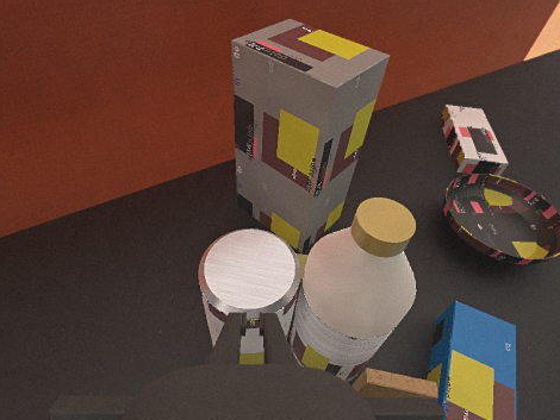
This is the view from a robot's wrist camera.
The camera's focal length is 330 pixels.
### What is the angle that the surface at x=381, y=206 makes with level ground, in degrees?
0

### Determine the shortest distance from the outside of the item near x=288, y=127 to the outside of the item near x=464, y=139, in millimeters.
199

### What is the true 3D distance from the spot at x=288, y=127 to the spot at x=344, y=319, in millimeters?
154

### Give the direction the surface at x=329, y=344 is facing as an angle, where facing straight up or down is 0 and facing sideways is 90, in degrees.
90

